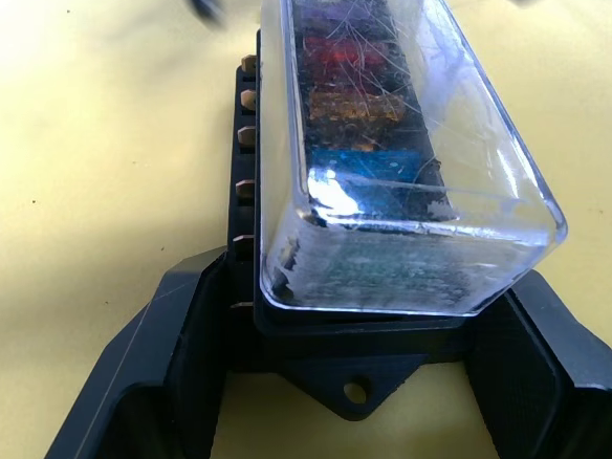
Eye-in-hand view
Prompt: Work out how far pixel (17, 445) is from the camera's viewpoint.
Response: 7.8 centimeters

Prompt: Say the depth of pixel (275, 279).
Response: 6.3 centimeters

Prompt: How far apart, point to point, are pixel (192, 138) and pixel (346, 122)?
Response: 6.8 centimeters

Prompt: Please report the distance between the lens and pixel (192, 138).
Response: 12.5 centimeters

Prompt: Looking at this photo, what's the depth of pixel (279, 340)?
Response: 7.0 centimeters

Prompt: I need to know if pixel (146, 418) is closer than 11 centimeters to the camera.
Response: yes

